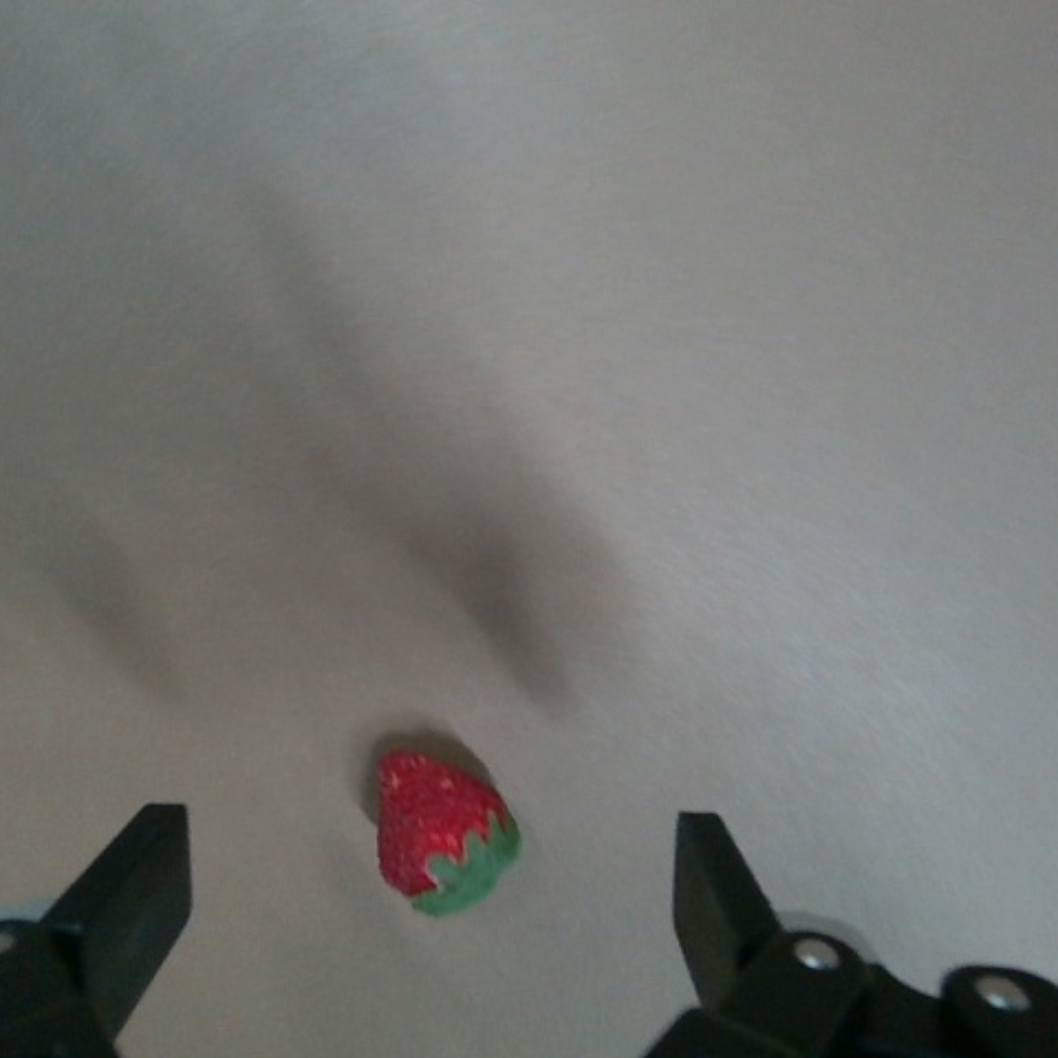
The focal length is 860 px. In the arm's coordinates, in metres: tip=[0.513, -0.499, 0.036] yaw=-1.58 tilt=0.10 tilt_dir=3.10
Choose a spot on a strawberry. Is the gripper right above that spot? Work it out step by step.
Strawberry: at (441, 834)
Where the gripper would land: (441, 796)
Error right in the image ≈ 0.000 m
Error up in the image ≈ -0.007 m
Image right, in the arm's axes = (cos(yaw), sin(yaw)) = (cos(-1.58), sin(-1.58)) = (-0.009, -1.000)
Image up, in the arm's axes = (-sin(yaw), cos(yaw)) = (1.000, -0.009)
Move = error right * image right + error up * image up = 0.000 * (-0.009, -1.000) + (-0.007) * (1.000, -0.009) = (-0.007, 0.000) m
Goal = tip + move = (0.513, -0.499) + (-0.007, 0.000) = (0.506, -0.499) m
Length of the move = sqrt((-0.007)^2 + 0.000^2) = 0.007 m
Lined up (within 0.02 m)? 0.007 < 0.02, so yes
